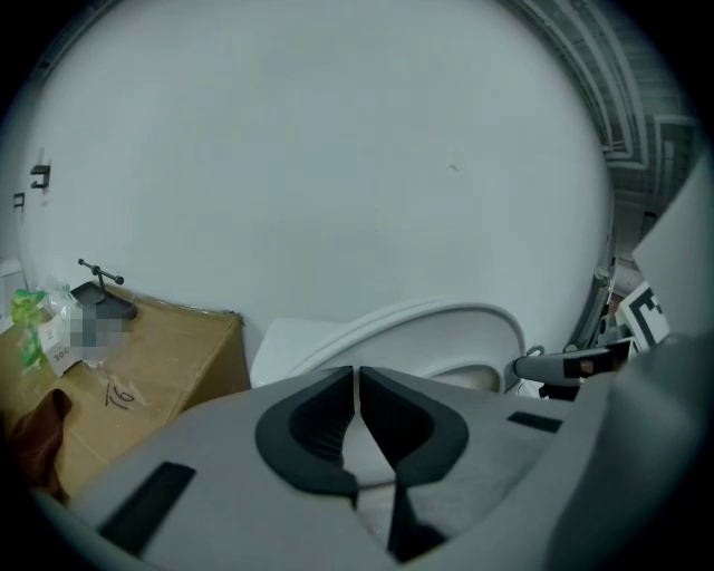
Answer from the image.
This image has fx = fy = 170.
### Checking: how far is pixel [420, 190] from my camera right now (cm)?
Approximately 29.1 cm.

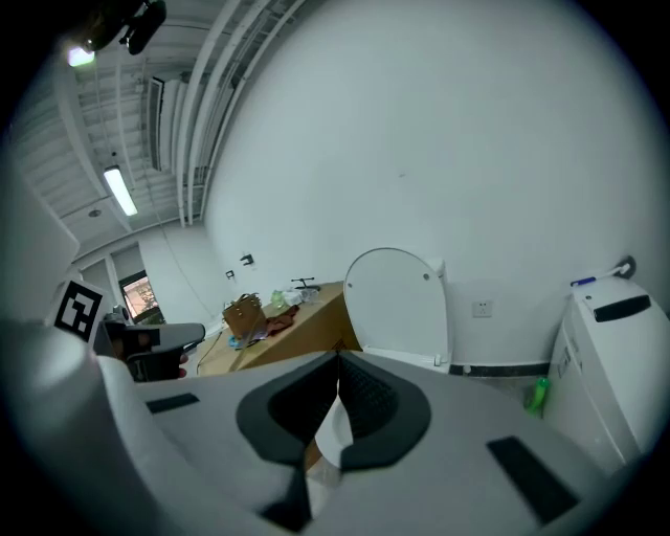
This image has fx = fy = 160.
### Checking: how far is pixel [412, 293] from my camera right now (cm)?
Approximately 45.4 cm.

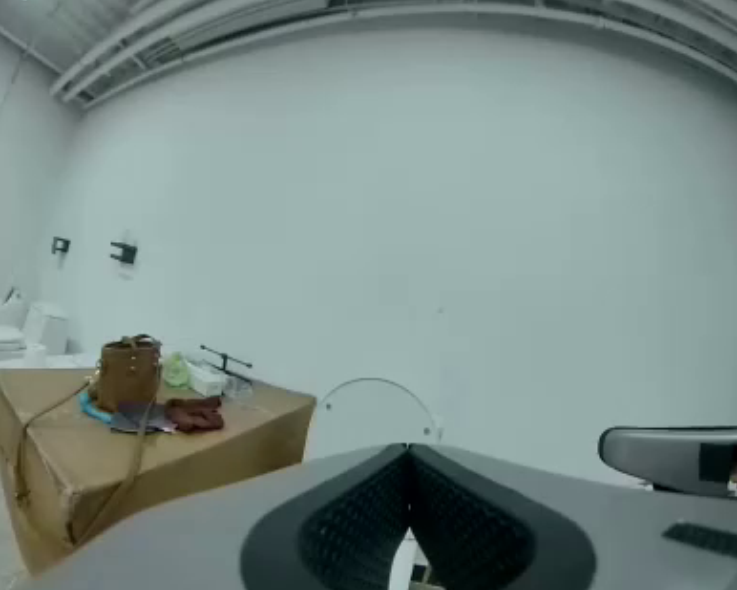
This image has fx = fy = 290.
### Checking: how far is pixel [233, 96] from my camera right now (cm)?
Approximately 143.9 cm.

